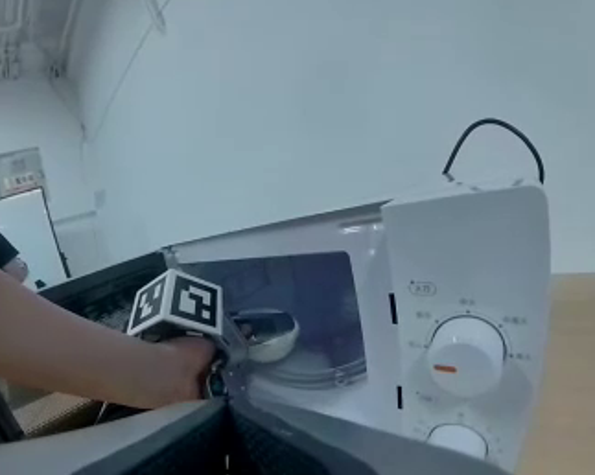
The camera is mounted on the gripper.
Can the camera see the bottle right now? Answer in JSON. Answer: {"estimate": false}
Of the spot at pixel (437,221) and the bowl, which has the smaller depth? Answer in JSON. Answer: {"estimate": "spot at pixel (437,221)"}
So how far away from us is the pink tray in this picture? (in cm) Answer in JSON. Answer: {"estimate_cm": null}
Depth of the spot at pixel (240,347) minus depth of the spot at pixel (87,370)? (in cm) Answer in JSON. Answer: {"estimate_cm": 11}
